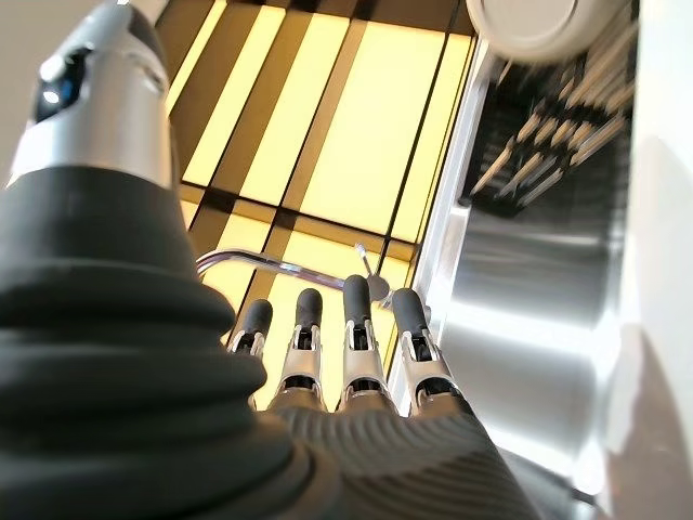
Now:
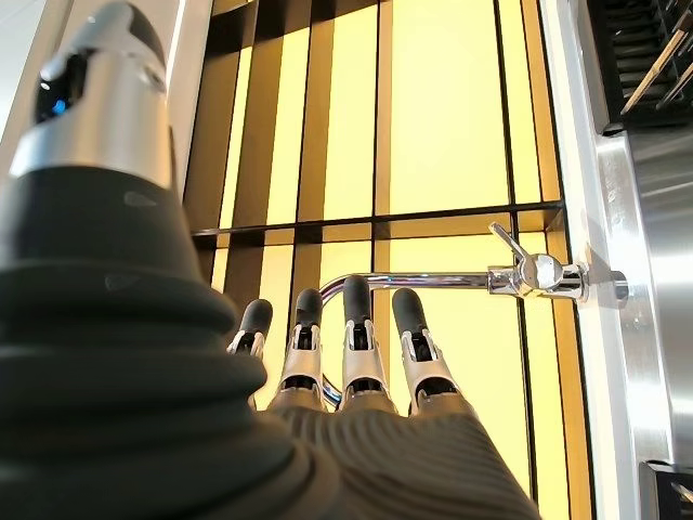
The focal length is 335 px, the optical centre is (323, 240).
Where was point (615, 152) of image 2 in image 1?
[459, 218]
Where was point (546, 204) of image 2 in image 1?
[412, 242]
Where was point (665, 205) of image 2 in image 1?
[475, 267]
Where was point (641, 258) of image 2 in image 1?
[447, 300]
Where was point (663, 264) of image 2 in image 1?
[458, 309]
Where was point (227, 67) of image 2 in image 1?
[194, 13]
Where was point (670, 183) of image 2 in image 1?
[484, 253]
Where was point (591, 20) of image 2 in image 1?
[479, 114]
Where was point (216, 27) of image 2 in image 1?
out of view
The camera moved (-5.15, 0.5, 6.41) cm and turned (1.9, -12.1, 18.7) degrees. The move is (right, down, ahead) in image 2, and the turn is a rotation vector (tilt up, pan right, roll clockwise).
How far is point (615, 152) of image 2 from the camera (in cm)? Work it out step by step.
Same point in image 1: (459, 218)
Lens distortion: too large to triangulate
Depth ≈ 40.3 cm
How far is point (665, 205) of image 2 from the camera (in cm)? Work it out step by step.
Same point in image 1: (475, 267)
Lens distortion: too large to triangulate
Depth ≈ 37.6 cm
